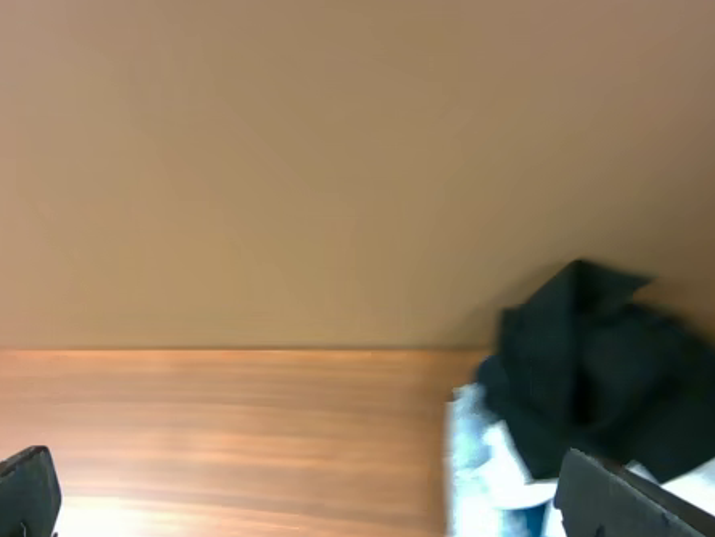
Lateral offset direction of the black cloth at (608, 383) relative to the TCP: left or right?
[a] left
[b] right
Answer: [b]
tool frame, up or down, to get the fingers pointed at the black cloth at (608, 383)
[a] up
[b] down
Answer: [b]
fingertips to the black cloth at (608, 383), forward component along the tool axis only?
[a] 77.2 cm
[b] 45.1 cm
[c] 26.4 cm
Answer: [c]
